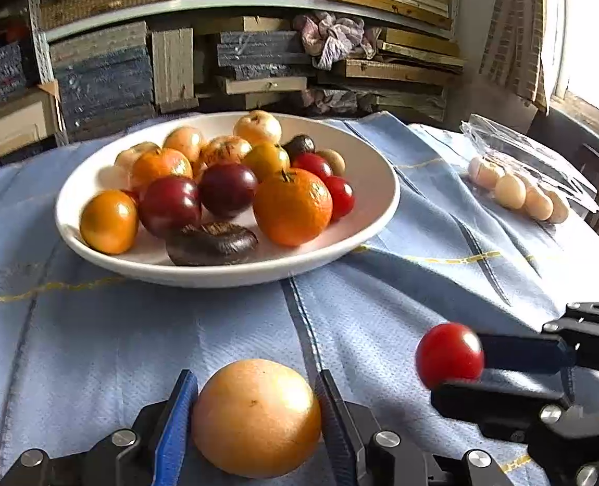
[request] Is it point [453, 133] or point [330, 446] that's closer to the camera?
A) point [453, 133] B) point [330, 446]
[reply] B) point [330, 446]
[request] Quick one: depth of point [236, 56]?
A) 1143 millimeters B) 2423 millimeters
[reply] A) 1143 millimeters
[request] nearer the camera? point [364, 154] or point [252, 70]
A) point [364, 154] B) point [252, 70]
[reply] A) point [364, 154]
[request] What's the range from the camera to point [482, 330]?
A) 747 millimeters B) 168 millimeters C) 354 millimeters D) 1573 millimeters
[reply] B) 168 millimeters
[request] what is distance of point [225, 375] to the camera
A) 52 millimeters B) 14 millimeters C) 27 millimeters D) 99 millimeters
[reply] D) 99 millimeters
